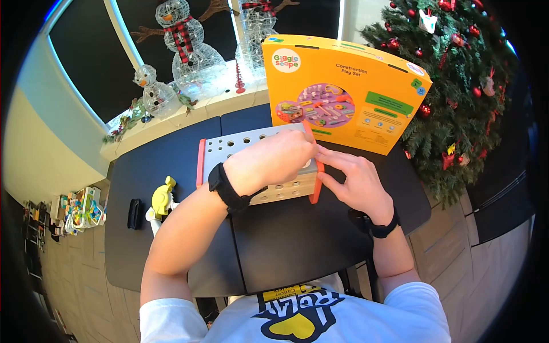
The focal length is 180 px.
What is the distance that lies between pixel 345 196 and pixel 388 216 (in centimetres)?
9.0

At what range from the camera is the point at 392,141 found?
17.09 inches

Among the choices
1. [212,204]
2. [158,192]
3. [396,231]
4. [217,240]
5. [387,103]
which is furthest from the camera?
[158,192]

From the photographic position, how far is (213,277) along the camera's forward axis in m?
0.372

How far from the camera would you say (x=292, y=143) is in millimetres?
236

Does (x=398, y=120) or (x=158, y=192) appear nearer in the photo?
(x=398, y=120)

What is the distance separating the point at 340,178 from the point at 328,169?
0.031m

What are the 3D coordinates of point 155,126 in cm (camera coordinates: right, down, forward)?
(-103.3, -36.4, 129.1)

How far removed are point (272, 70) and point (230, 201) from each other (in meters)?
0.321

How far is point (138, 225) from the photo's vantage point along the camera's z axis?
446 mm

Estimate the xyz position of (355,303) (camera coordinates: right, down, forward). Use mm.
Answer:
(153, 247, 221)

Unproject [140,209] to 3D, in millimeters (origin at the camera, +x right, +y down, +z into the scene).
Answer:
(-461, 146, 479)

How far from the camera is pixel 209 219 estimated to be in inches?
8.43

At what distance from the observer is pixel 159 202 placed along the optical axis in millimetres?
445

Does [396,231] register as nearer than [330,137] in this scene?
Yes

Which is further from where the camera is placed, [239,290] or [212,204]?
[239,290]

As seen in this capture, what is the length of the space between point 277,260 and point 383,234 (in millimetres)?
266

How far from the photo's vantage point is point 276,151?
228 mm

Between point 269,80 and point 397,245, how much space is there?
1.529 ft

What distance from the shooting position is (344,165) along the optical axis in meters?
0.277

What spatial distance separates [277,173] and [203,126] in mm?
518

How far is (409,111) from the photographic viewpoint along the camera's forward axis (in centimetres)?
32.7

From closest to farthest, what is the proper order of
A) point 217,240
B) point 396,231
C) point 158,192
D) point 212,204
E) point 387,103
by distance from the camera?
point 212,204 → point 396,231 → point 387,103 → point 217,240 → point 158,192
